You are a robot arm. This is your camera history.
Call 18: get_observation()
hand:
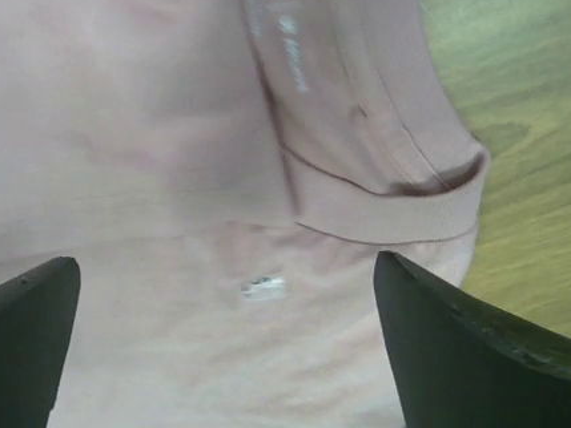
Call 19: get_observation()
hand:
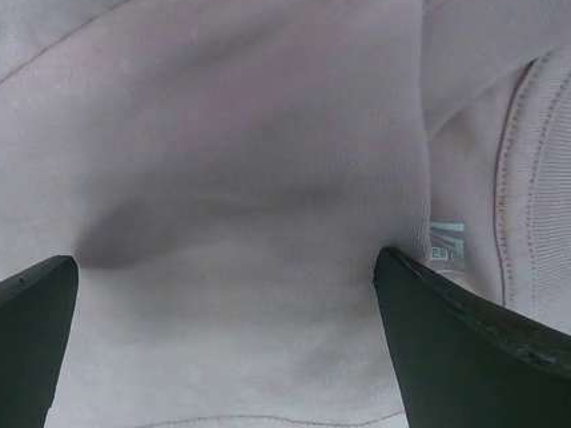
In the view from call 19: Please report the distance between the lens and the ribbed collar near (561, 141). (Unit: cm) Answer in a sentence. Its depth is about 13.4 cm.
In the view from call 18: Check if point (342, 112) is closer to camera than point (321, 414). Yes
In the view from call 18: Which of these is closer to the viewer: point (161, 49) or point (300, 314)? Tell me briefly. Point (161, 49), it seems.
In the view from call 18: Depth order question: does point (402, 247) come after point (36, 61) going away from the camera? Yes
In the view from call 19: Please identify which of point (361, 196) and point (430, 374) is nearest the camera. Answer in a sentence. I'd say point (430, 374).
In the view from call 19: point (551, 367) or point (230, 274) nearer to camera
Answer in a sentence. The closer one is point (551, 367).
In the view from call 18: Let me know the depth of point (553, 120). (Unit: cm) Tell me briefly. Depth: 18.9 cm.
